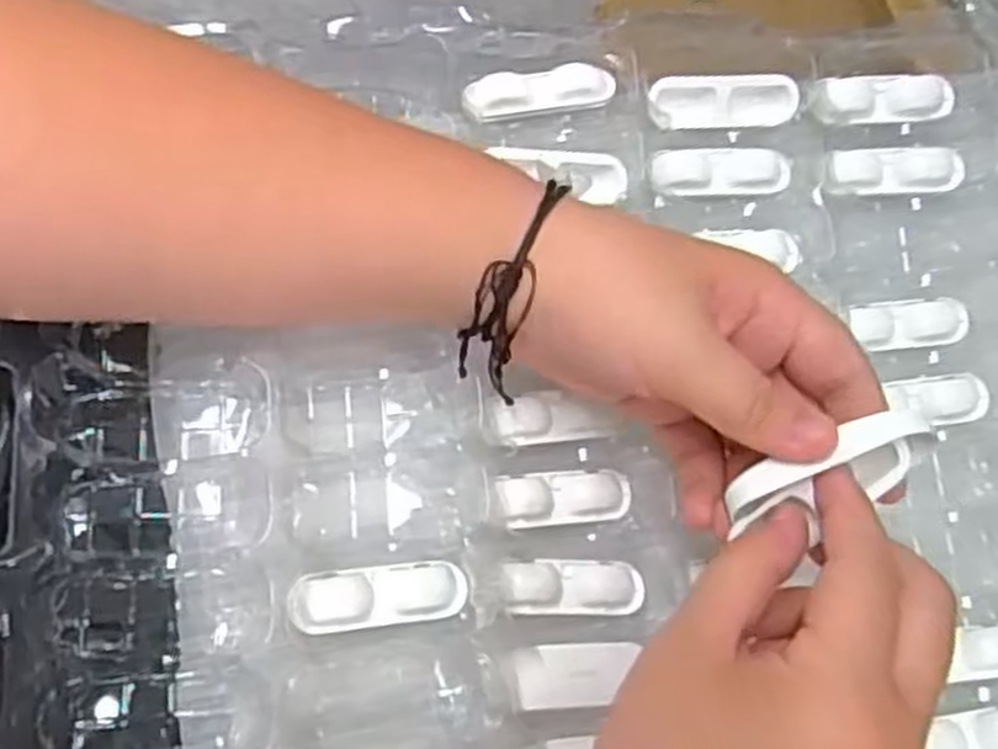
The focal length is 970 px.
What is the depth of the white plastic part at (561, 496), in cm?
37.1
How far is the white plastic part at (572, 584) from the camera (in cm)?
36.4
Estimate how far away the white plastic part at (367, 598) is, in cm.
34.1
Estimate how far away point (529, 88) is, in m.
0.392
